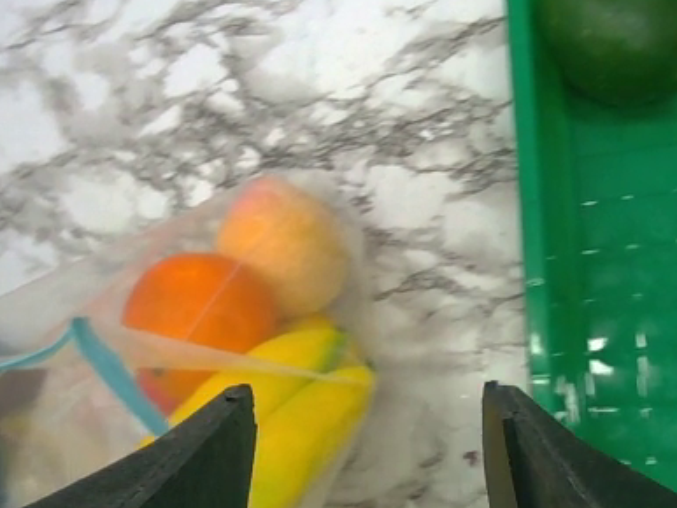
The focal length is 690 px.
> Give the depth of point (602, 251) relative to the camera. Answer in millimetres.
358 mm
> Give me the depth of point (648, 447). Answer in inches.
12.8 in
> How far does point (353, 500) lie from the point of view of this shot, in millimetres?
395 mm
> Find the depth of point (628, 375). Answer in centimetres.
33.7 cm
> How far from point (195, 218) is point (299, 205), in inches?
5.4 in
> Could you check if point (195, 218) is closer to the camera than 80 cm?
Yep
